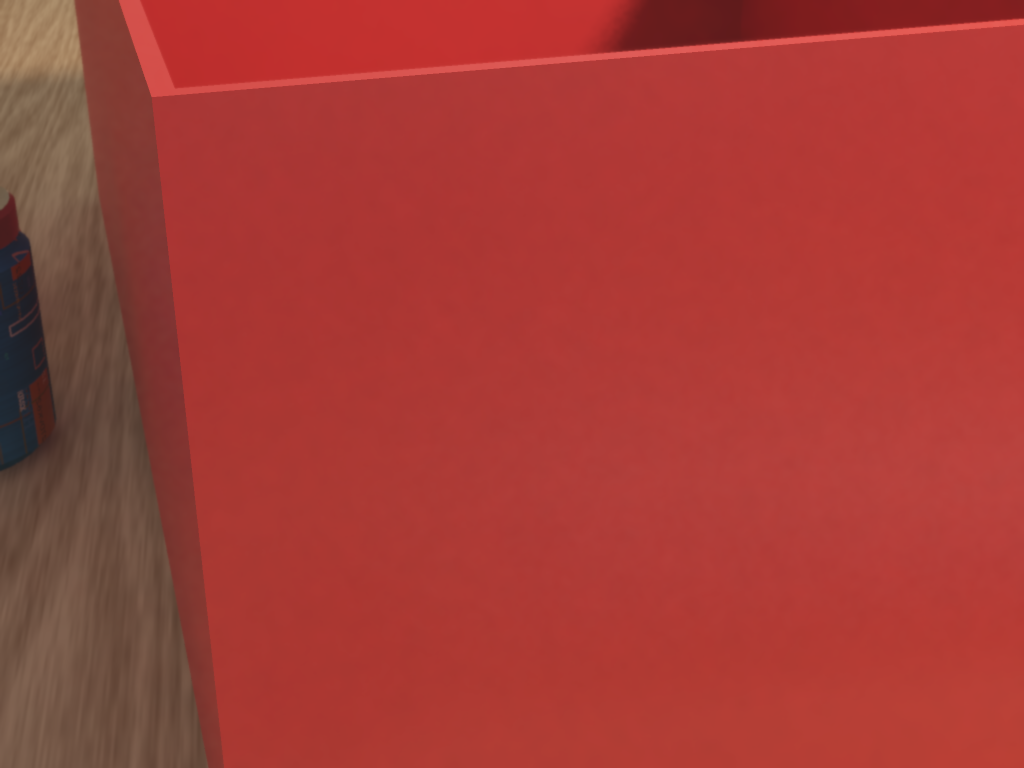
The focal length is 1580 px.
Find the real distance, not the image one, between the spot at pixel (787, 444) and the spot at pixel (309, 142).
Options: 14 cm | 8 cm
14 cm
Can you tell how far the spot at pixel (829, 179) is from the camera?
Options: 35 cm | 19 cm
35 cm
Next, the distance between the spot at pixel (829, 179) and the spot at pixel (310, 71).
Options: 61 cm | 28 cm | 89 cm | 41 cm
61 cm
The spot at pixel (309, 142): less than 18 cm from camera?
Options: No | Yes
No
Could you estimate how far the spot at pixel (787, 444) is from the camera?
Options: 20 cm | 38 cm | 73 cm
38 cm
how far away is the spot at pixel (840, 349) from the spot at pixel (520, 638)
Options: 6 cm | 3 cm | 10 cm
10 cm
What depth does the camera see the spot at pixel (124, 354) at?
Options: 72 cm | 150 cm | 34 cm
72 cm
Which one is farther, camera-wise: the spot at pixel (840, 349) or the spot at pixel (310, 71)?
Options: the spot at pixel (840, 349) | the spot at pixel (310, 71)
the spot at pixel (310, 71)
